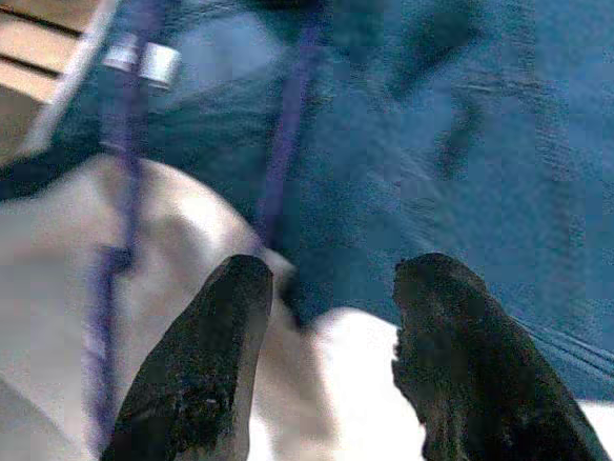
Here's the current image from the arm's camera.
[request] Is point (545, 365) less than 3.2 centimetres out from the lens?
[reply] No
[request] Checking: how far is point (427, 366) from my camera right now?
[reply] 7.7 centimetres
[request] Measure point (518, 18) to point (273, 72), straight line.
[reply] 13.0 centimetres
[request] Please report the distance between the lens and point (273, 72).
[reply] 19.8 centimetres
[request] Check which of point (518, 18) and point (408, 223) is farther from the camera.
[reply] Point (518, 18)
